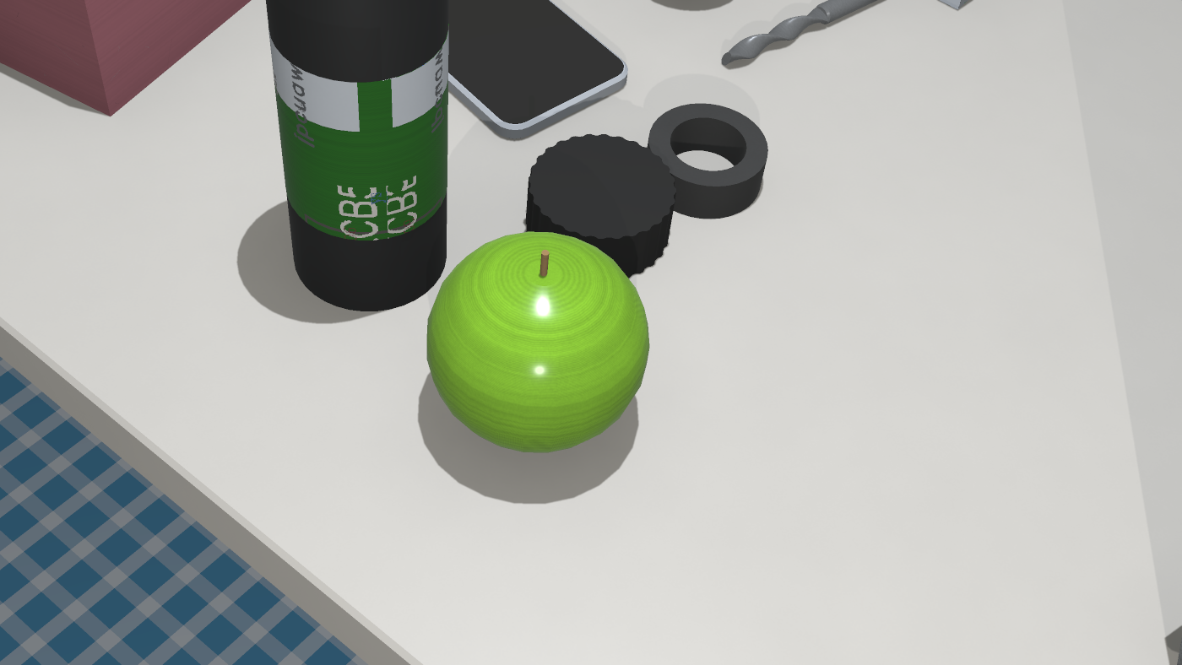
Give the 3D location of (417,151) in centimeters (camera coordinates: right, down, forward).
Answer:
(-6.0, -6.3, 52.3)

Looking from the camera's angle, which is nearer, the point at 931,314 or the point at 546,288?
the point at 546,288

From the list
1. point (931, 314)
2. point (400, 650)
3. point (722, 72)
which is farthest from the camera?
point (722, 72)

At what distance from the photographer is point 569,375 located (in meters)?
0.49

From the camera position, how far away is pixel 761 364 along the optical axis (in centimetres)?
57.5

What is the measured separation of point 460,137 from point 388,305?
0.330 feet

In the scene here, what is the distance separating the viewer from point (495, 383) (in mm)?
493

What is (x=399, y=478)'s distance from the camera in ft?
1.74

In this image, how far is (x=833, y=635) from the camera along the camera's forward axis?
0.50m

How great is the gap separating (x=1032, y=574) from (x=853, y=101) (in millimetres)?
245

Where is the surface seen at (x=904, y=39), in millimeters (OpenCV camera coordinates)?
(148, -138, 709)

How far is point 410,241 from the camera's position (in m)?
0.56

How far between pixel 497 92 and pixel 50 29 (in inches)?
7.27

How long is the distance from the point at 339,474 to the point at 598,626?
0.11 meters

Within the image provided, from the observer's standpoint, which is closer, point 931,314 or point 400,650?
point 400,650

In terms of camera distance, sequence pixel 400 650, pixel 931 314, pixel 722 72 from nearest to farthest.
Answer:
1. pixel 400 650
2. pixel 931 314
3. pixel 722 72

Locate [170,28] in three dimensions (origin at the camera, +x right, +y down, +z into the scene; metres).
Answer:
(-0.180, -0.130, 0.643)

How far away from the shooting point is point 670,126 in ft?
2.06

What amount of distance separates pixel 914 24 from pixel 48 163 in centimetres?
39.7

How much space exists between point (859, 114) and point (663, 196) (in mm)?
128

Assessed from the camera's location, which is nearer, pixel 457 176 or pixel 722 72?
pixel 457 176

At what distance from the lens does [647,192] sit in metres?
0.59

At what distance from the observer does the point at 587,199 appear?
590 mm
